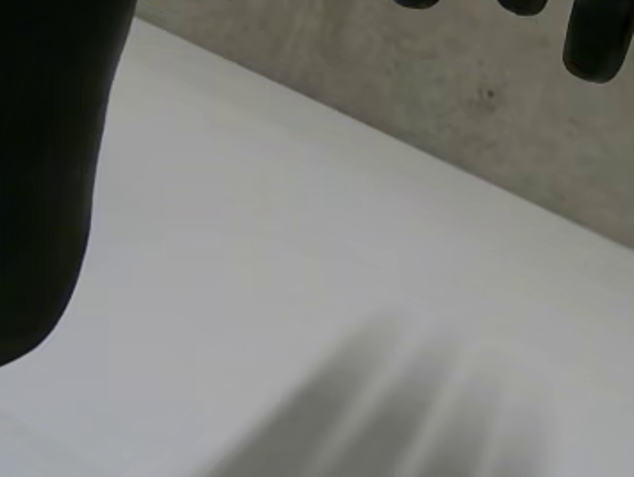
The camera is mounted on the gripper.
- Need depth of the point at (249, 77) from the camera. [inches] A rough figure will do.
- Approximately 27 in
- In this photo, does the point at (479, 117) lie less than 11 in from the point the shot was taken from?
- No
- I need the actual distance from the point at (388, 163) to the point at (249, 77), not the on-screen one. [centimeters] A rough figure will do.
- Approximately 17 cm
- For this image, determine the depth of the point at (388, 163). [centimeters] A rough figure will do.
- Approximately 63 cm
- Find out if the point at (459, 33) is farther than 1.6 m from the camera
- No
